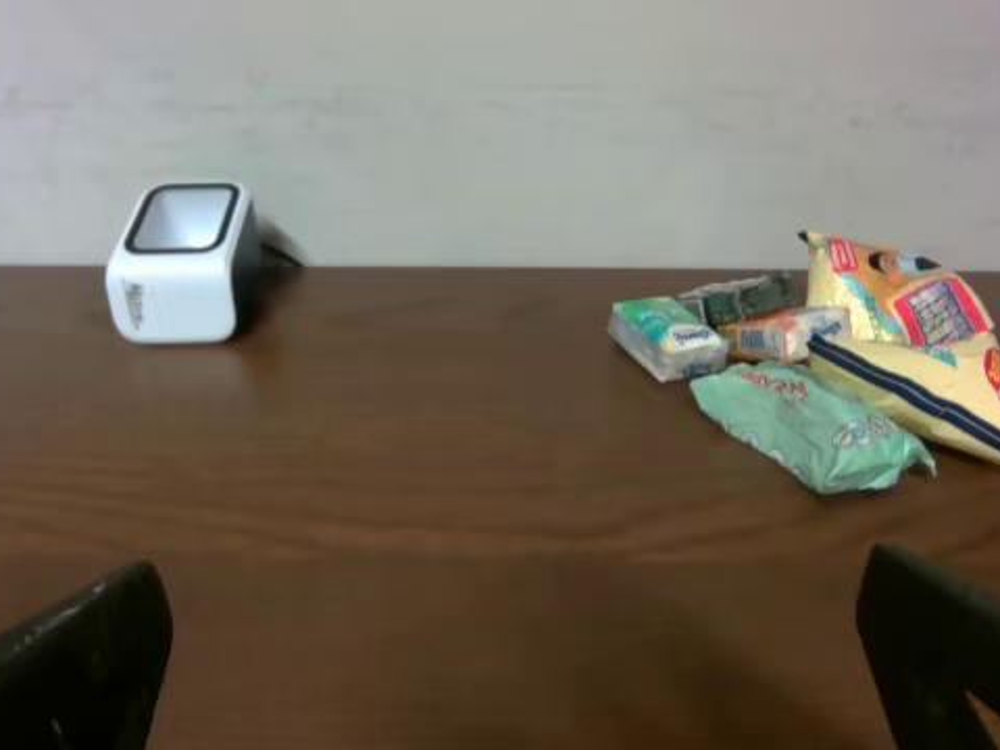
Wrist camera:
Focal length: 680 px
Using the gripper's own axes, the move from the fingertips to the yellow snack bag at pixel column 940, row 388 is 9.0 in right, 3.3 in down and 9.7 in forward.
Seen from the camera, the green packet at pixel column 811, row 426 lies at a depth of 13.9 in.
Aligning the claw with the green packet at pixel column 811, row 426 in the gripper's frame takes 6.3 in right and 4.0 in down.
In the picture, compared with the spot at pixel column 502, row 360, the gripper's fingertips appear lower.
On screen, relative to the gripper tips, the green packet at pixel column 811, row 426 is higher.
